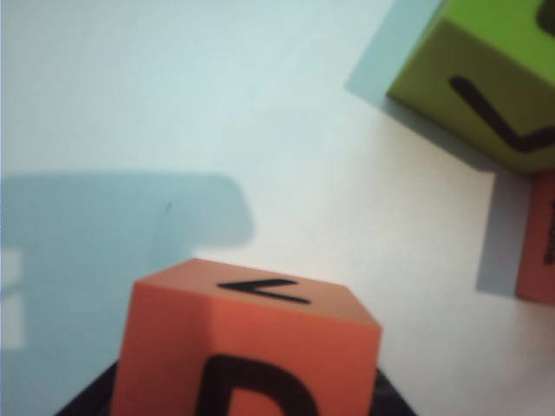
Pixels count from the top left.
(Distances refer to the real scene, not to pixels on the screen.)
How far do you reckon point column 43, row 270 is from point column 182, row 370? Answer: Just about 79 millimetres.
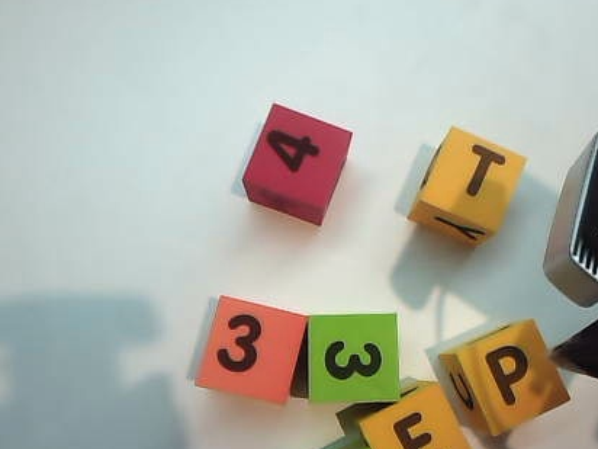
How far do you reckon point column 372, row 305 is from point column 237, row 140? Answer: Just about 140 millimetres.
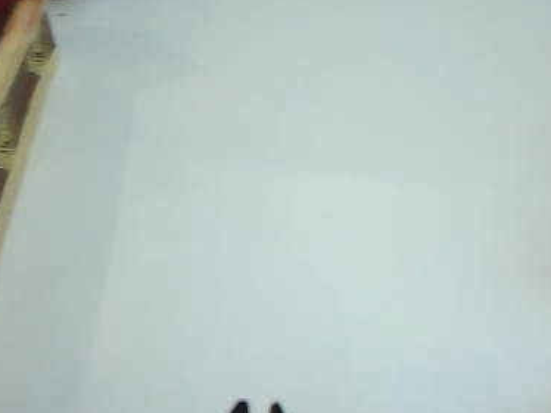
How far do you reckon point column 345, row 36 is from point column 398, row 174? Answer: Just about 139 millimetres.
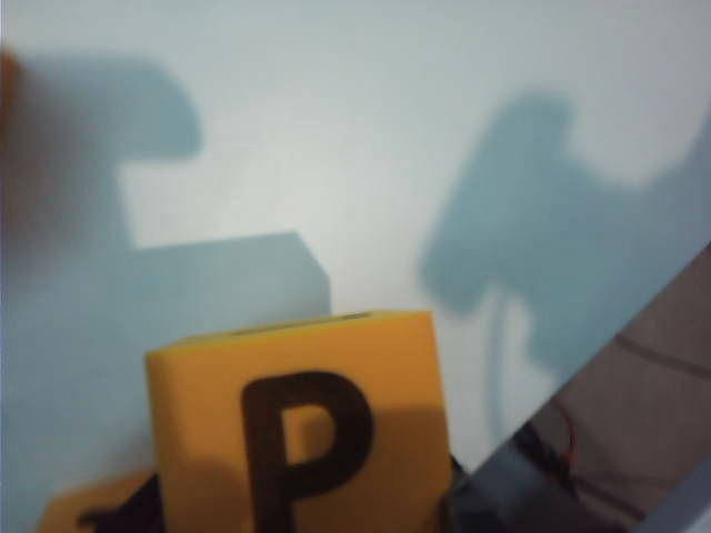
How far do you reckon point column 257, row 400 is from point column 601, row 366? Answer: Just about 1255 millimetres.
